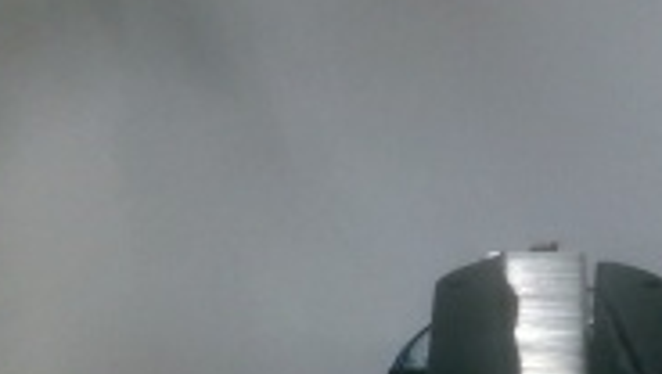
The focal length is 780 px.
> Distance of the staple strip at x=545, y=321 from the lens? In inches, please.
About 3.5 in.
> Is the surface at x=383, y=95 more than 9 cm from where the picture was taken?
yep
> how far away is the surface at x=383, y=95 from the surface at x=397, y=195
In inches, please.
Straight line: 1.4 in.
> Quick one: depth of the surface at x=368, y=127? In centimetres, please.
21.7 cm.
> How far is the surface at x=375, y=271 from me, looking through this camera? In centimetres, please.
18.7 cm or so.
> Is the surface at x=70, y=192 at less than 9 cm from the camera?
nope
